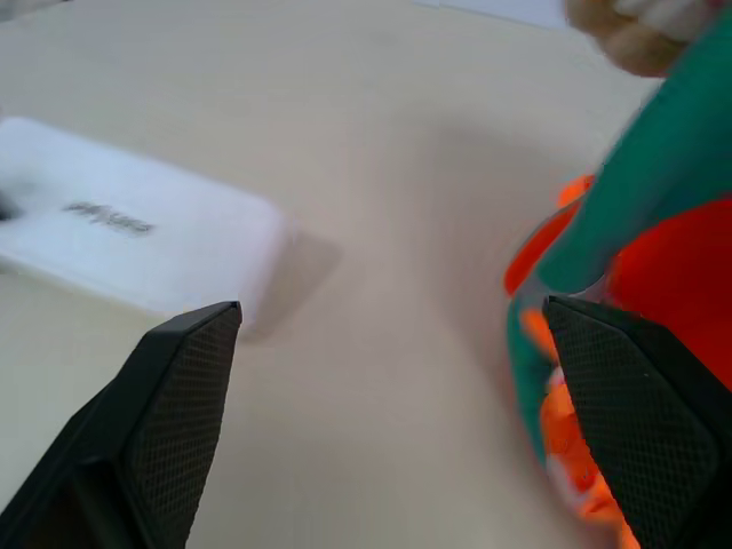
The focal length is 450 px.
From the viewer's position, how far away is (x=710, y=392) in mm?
63

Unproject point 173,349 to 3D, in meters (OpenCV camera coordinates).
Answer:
(-0.029, 0.012, 0.070)

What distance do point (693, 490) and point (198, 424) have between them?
0.074 meters

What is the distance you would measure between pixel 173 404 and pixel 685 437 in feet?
0.238

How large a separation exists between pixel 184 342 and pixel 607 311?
0.078 meters

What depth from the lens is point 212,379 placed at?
85 mm

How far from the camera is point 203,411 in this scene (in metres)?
0.079

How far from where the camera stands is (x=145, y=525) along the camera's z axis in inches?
2.39

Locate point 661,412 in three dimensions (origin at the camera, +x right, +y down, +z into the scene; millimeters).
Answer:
(44, 20, 65)

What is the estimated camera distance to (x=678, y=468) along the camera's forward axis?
0.062m

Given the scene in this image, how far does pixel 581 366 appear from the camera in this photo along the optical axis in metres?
0.091

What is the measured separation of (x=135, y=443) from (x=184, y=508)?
21 millimetres

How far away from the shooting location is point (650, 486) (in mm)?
68

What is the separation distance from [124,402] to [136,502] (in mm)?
13

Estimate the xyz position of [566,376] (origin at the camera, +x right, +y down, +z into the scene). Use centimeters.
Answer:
(4.6, 2.3, 9.8)

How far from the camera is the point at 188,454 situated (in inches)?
2.85

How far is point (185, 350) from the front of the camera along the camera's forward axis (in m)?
0.072
